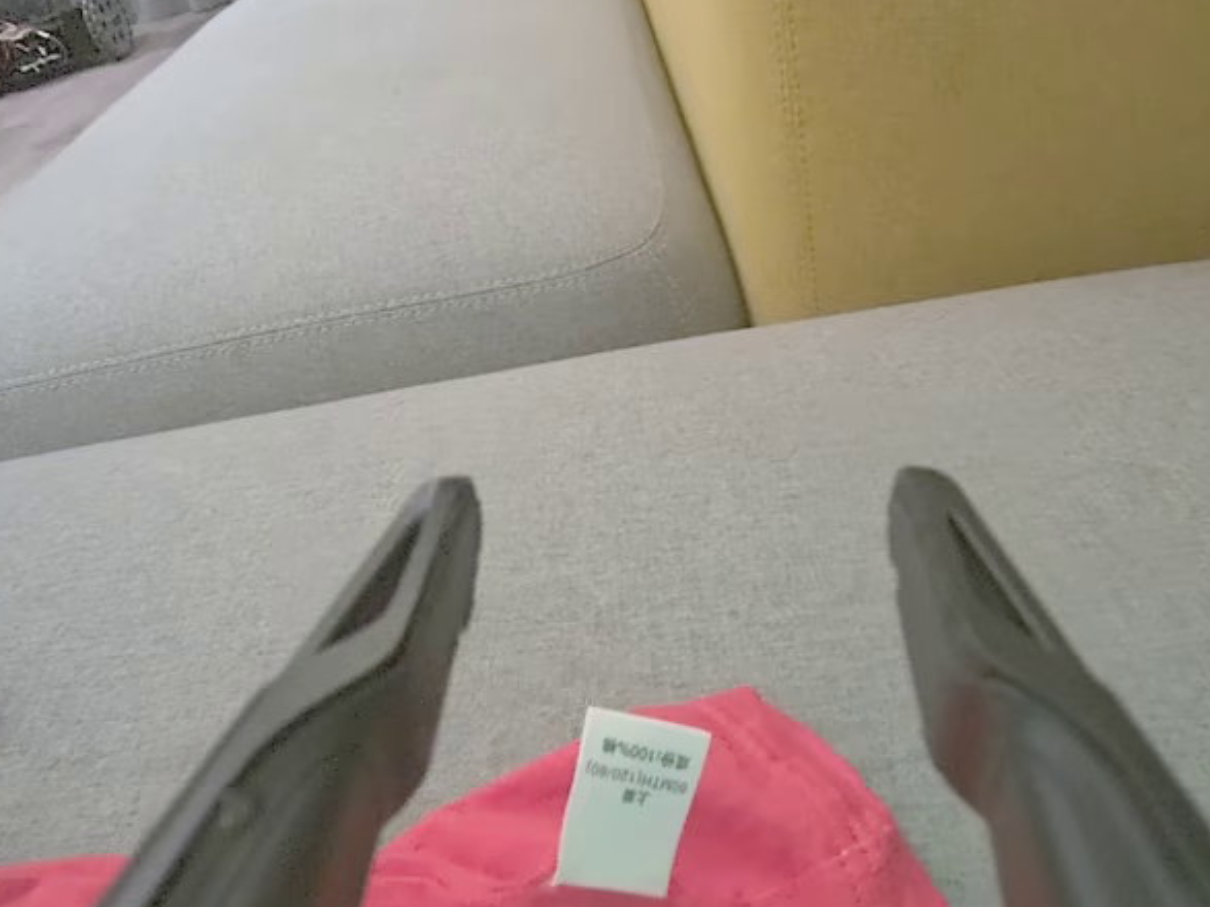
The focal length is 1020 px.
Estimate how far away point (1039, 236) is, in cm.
51.1
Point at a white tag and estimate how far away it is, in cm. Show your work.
Position in the image: (635, 757)
Endpoints: (612, 889), (650, 720)
Span in pixels = √((650 - 612)² + (889 - 720)²) = 173 px
Actual span ≈ 3.2 cm
Depth = focal length · actual span / span in pixels = 1020 · 3.2 / 173 = 18.9 cm
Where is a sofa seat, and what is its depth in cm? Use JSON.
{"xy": [380, 205], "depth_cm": 61.9}
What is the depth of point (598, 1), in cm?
103.9
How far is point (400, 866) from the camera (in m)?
0.206
